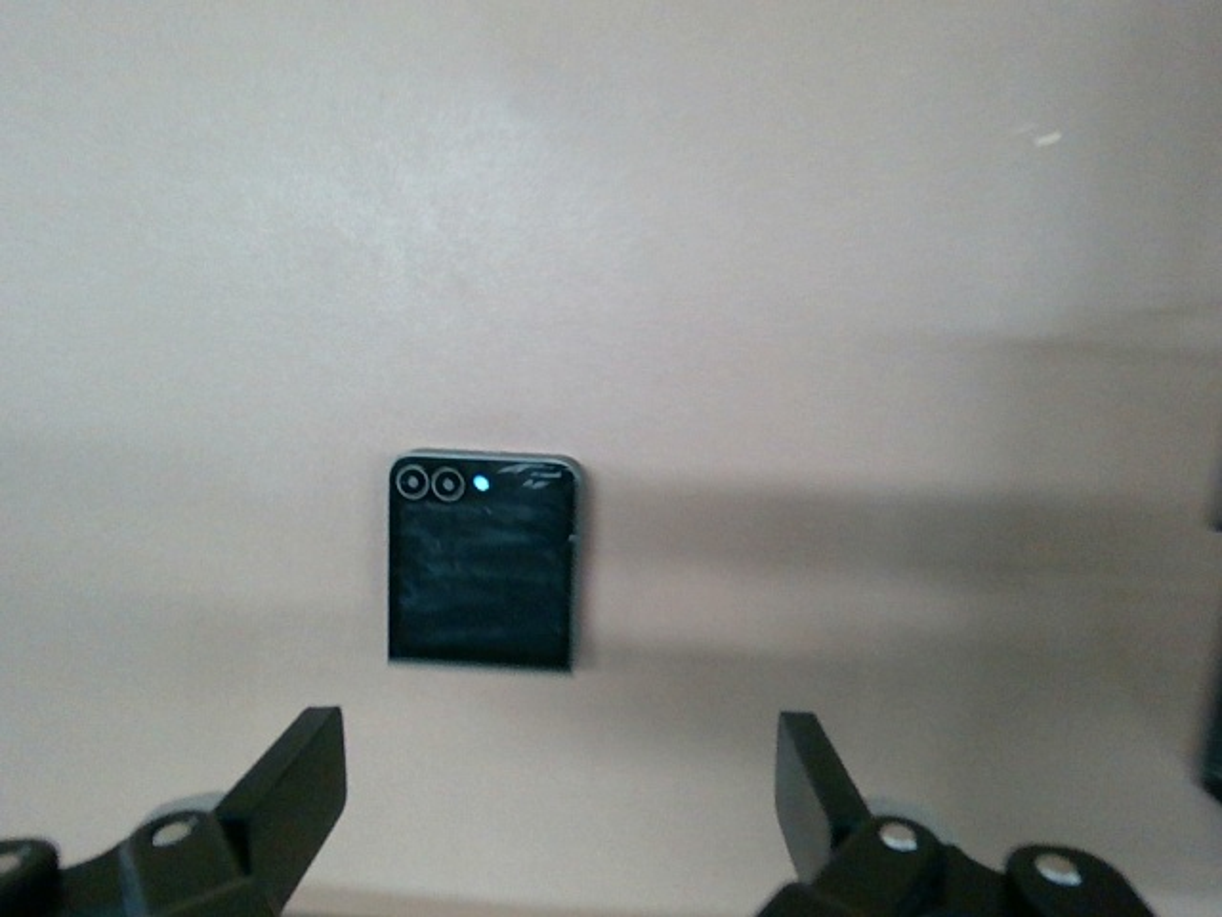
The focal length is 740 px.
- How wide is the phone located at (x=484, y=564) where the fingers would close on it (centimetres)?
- Edge to edge, the phone located at (x=484, y=564) spans 7.3 centimeters.
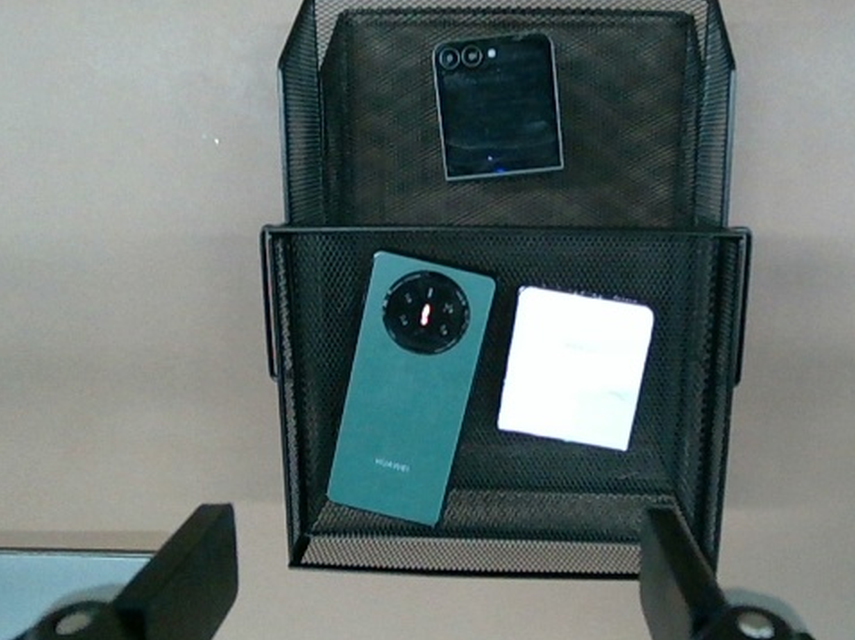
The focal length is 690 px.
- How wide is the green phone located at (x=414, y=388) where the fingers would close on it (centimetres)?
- Edge to edge, the green phone located at (x=414, y=388) spans 6.8 centimeters.
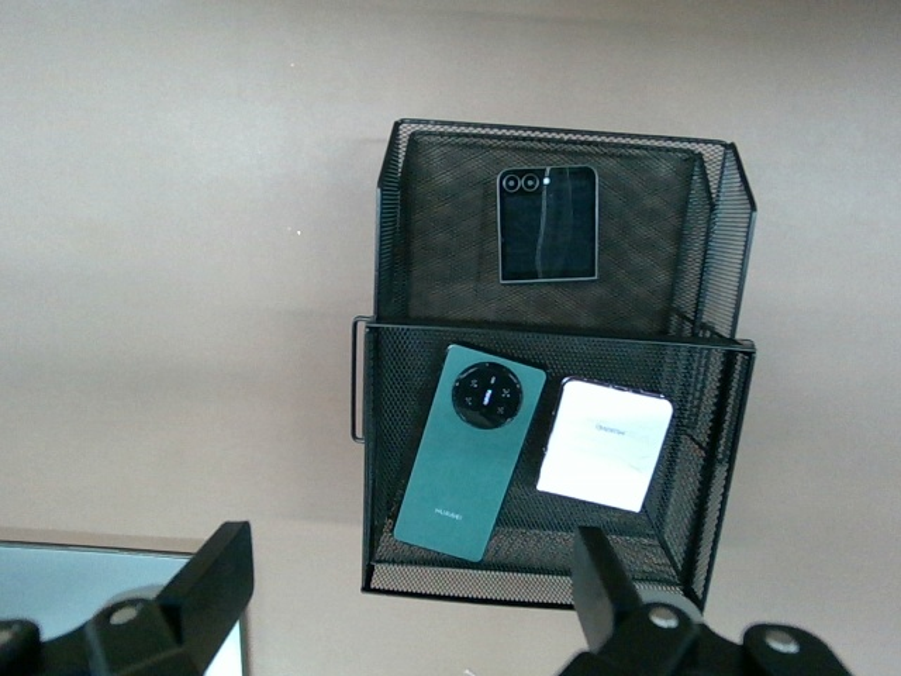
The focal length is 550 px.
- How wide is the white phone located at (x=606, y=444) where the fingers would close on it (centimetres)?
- Edge to edge, the white phone located at (x=606, y=444) spans 7.4 centimeters.
